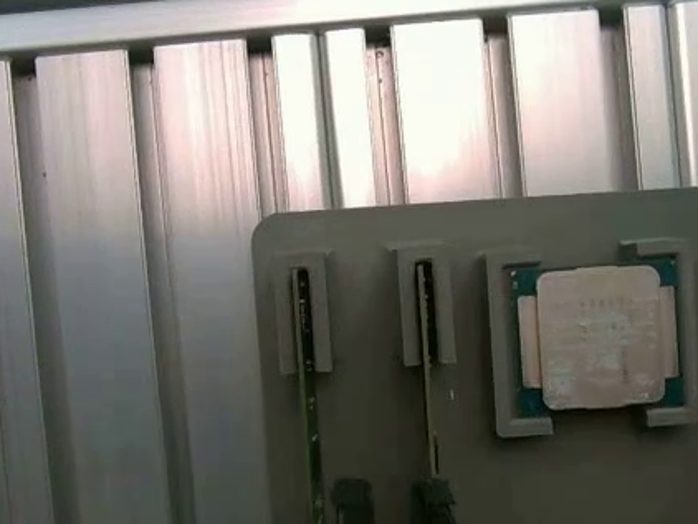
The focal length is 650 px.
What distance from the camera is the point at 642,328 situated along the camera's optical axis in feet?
0.648

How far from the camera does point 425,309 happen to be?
0.610 feet

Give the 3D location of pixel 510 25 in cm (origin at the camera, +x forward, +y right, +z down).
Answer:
(22.4, 5.5, -8.0)

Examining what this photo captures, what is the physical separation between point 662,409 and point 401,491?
8.6 centimetres

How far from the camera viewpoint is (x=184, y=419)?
0.216 m

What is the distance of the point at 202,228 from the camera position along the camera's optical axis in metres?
0.219

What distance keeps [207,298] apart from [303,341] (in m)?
0.047

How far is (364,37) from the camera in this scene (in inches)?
8.84

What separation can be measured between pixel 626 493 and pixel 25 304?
0.209 metres

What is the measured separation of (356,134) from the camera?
0.222 meters

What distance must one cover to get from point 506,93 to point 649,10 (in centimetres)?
5.6

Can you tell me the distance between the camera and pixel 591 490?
208 mm

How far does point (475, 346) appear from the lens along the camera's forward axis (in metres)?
0.208

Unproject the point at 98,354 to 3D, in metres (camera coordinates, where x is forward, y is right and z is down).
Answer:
(0.217, -0.084, 0.031)
